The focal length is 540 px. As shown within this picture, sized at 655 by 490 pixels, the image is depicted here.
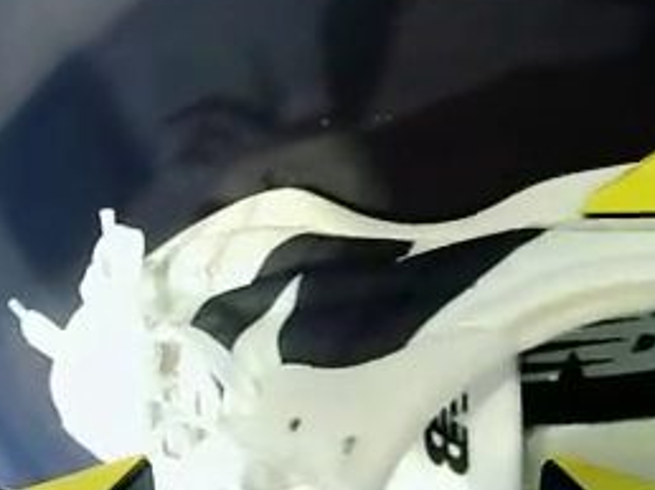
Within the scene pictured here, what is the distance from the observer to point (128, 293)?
0.536 ft

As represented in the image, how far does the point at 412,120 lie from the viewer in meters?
0.181

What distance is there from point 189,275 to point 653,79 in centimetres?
16.8

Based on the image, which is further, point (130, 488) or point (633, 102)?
point (633, 102)

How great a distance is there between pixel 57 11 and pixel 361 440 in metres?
0.245

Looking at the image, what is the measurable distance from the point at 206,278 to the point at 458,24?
11.9 centimetres

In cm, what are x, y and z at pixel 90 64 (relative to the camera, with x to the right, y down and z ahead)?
(-11.1, -8.5, 22.4)

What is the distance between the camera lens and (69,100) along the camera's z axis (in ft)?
0.766

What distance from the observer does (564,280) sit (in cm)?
9.8

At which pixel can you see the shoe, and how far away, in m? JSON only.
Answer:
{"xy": [407, 404], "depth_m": 0.093}

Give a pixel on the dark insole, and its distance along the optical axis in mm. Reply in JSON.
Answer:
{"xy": [635, 364], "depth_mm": 136}

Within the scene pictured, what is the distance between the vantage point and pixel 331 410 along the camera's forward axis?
4.12 inches

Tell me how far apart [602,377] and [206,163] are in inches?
6.53

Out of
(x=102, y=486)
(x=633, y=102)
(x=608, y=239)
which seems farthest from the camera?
(x=633, y=102)

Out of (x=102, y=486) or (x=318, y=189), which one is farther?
(x=318, y=189)

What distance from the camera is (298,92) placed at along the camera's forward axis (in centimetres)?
19.3

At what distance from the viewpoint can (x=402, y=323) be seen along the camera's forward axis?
0.111 m

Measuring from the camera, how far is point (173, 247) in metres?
0.189

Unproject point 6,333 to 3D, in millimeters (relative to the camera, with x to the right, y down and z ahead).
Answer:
(-207, 55, 298)
